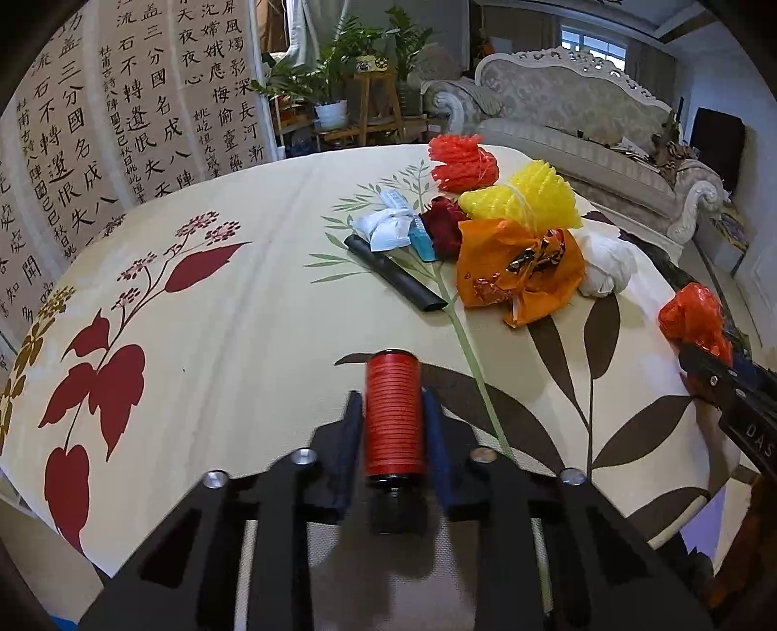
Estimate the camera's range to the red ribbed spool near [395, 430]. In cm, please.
10.0
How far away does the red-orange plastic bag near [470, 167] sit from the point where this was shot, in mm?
243
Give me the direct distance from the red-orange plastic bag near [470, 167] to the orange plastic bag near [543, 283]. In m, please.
0.160
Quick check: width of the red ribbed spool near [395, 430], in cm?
2.0
